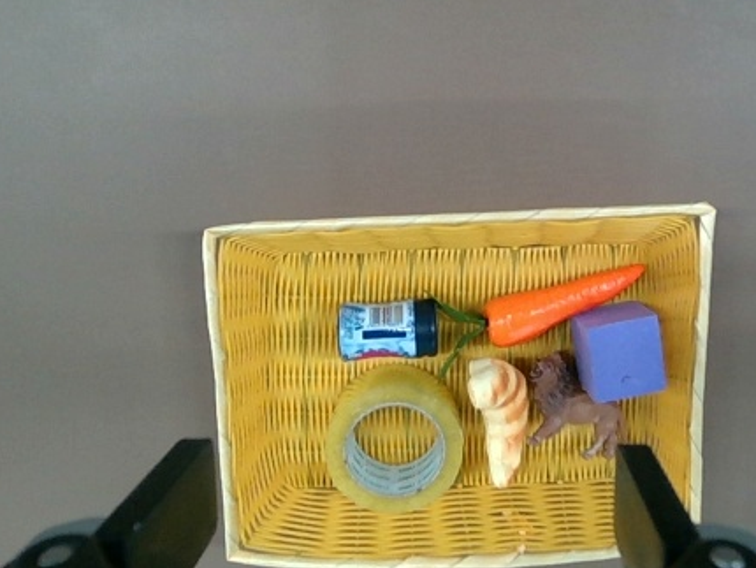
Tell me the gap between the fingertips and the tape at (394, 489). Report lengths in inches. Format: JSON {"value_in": 17.1}
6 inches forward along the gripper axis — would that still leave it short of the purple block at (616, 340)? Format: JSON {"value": true}
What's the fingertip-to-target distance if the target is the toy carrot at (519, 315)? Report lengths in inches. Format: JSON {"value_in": 15.6}
